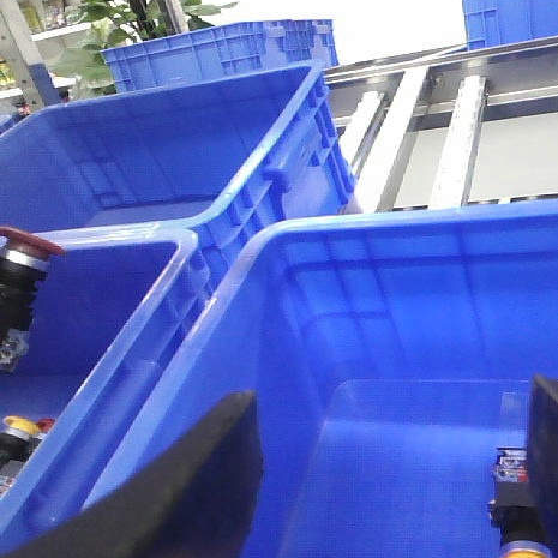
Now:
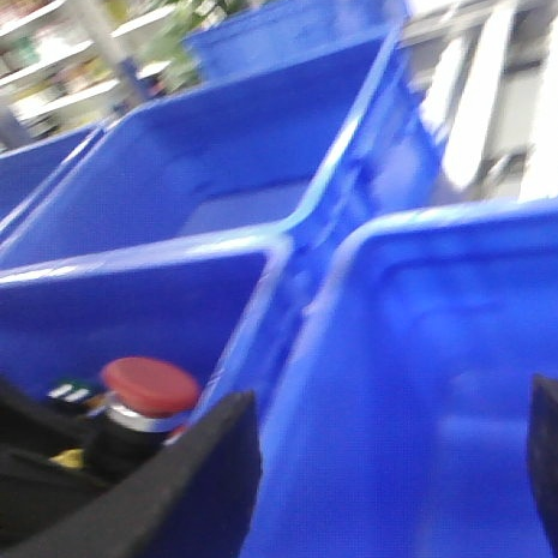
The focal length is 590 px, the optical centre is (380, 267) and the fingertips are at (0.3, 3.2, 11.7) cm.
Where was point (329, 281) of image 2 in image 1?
[233, 269]
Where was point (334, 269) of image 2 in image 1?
[239, 259]
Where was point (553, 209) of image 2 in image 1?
[442, 219]
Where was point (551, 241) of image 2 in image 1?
[437, 250]
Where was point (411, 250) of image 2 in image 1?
[314, 250]
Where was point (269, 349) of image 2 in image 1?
[164, 333]
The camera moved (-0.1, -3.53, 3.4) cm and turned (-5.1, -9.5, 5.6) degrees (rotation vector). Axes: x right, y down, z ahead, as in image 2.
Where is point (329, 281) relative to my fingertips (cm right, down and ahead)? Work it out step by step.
Match in image 1: (233, 269)
Lens distortion: small
Corrected for the turn = (233, 269) rotated by (5.1, 9.5, -5.6) degrees = (332, 226)
Disparity in y = 226 − 281 = -55 px
Pixels from centre = 226 − 267 = -41 px
Depth = (focal length × move down − pixels from centre × move ahead) / disparity = (590 × (-3.53) − (-41) × 3.4) / (-55) = (-2082.7 − (-139.4)) / (-55) = -1943.3 / (-55) = 35.3 cm
Right of the camera = (x − centre x) × depth / focal length = (329 − 380) × 35.3 / 590 = -3.1 cm
Down from the camera = (y − centre y) × depth / focal length = (281 − 267) × 35.3 / 590 = 0.8 cm
From the fingertips = (right, down, depth) − fingertips = (-3.1, 0.8, 35.3) − (0.3, 3.2, 11.7) = (-3.4, -2.4, 23.6) cm
Is that point where the fingertips would close? no
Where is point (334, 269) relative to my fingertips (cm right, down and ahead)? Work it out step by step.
Match in image 1: (239, 259)
Lens distortion: small
Corrected for the turn = (239, 259) rotated by (5.1, 9.5, -5.6) degrees = (336, 216)
Disparity in y = 216 − 269 = -53 px
Pixels from centre = 216 − 267 = -51 px
Depth = (focal length × move down − pixels from centre × move ahead) / disparity = (590 × (-3.53) − (-51) × 3.4) / (-53) = (-2082.7 − (-173.4)) / (-53) = -1909.3 / (-53) = 36.0 cm
Right of the camera = (x − centre x) × depth / focal length = (334 − 380) × 36.0 / 590 = -2.8 cm
Down from the camera = (y − centre y) × depth / focal length = (269 − 267) × 36.0 / 590 = 0.1 cm
From the fingertips = (right, down, depth) − fingertips = (-2.8, 0.1, 36.0) − (0.3, 3.2, 11.7) = (-3.1, -3.1, 24.3) cm
Is that point where the fingertips would close? no
